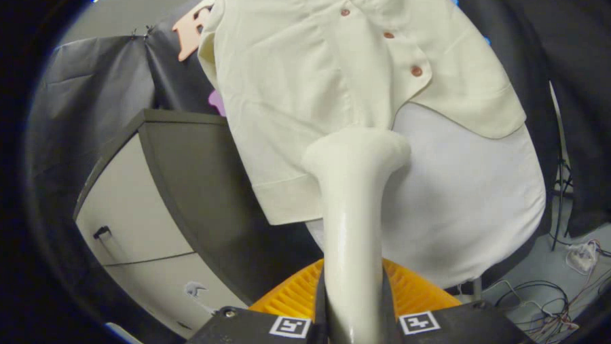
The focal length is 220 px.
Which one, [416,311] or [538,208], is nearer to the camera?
[416,311]

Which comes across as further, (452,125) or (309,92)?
(309,92)

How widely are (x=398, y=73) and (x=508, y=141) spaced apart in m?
0.175

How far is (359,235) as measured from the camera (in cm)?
12.1

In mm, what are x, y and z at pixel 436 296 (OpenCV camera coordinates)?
(59, 72, 78)

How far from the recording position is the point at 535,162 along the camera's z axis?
0.582 ft

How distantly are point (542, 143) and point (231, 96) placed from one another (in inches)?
34.89

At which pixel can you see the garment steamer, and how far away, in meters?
(354, 200), 0.136 meters

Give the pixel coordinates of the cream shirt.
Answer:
(323,71)

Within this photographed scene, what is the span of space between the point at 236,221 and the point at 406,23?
378mm

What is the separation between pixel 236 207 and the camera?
0.268 m

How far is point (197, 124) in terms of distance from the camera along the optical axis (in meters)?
0.243

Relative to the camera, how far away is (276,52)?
0.893ft

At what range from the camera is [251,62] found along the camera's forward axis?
28.3cm

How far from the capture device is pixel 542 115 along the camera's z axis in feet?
1.264

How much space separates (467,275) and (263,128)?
36.1 cm

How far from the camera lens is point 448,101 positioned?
214 mm

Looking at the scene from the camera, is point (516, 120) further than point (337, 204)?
Yes

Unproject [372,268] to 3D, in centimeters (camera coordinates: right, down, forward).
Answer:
(3.4, 6.2, 10.9)

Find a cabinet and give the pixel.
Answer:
(140, 213)

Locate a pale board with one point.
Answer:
(479, 200)
